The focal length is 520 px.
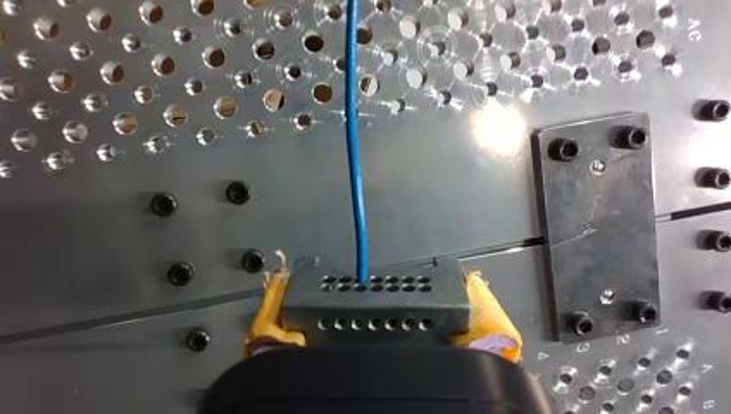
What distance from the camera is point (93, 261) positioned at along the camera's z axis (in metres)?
0.22

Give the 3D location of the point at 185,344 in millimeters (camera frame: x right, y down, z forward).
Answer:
(-80, 54, 229)

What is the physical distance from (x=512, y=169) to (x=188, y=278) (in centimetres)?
14.8

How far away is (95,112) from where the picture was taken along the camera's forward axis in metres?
0.21

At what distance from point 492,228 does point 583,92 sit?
70 mm

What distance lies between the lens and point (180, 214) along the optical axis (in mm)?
218

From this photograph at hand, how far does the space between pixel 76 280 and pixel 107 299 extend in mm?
15

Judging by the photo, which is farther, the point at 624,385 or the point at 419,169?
the point at 624,385

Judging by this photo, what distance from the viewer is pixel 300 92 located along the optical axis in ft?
0.70

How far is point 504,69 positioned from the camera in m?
0.22

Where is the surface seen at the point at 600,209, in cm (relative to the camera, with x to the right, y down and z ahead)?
(10.3, -0.5, 23.1)

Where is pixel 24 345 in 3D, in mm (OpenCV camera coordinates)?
(-146, 53, 222)

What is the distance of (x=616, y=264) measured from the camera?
237 mm

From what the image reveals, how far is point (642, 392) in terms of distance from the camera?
10.06 inches

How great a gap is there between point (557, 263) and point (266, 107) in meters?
0.14

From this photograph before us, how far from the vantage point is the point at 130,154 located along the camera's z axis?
212 millimetres

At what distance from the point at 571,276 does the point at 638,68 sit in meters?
0.10

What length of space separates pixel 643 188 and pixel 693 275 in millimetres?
53

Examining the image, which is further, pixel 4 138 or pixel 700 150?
pixel 700 150

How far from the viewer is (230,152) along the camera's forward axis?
0.22 metres
